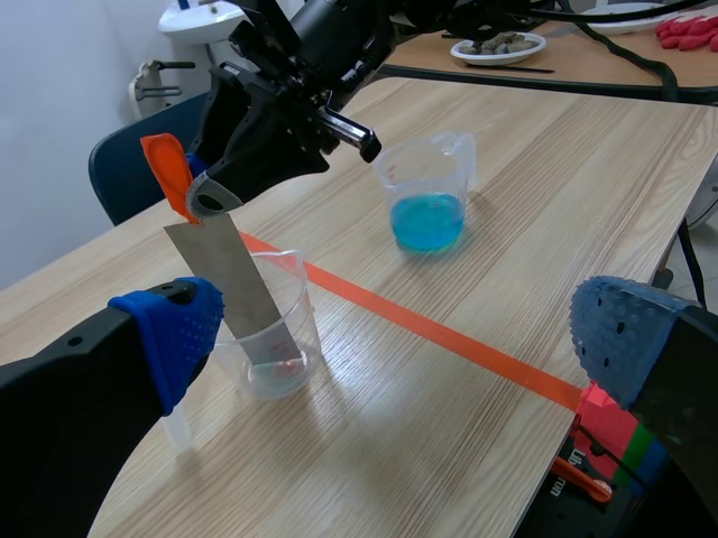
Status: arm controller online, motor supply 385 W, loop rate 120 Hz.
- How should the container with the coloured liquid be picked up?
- Grip it gently by the handle or sides and keep it upright so the liquid doesn't spill.
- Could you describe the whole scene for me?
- A black robot arm holds a flat grey metal strip with an orange piece at its top, and the strip's lower end is in a clear plastic cup on a light wood-grain table. Another clear cup holding blue liquid stands on the far side of an orange line across the tabletop. The blue-tipped fingers of a gripper show at the left and right edges, and another table with dishes is in the background.
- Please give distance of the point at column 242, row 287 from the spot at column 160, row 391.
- 216 millimetres
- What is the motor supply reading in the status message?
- The motor supply reads 385 W.
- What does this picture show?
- It shows a robot arm holding a flat metal strip in a clear cup on a wooden-looking table, with a second cup of blue liquid nearby.
